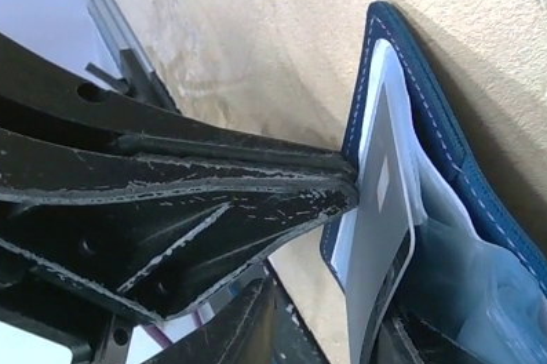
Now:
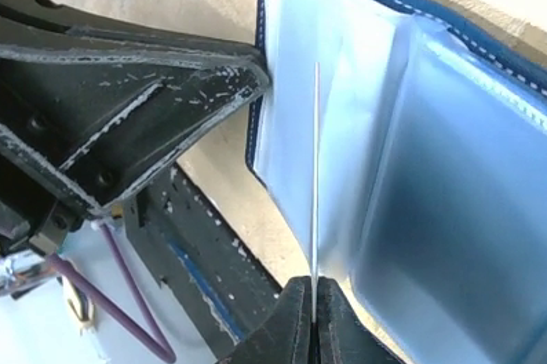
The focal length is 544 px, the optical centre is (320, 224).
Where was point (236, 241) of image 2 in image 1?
[290, 307]
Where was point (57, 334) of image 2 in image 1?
hidden
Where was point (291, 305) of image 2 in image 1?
on the gripper
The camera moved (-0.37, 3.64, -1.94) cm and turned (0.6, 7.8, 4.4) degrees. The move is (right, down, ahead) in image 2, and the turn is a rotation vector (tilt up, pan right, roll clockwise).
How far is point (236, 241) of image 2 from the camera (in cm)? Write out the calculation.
Match in image 1: (290, 307)
Lens distortion: small
With the camera's turn undone = (290, 307) rotated by (-0.6, -7.8, -4.4) degrees = (222, 319)
Shift in y = 319 − 241 = 78 px
Pixels from centre = 319 − 224 = 95 px
Depth = (focal length × move down − pixels from centre × move ahead) ÷ shift = (544 × 3.64 − 95 × (-1.94)) ÷ 78 = (1980.16 − (-184.3)) ÷ 78 = 2164.46 ÷ 78 = 27.7 cm
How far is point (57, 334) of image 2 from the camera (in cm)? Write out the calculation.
Match in image 1: hidden, so can't triangulate
Estimated depth ≈ 270.5 cm
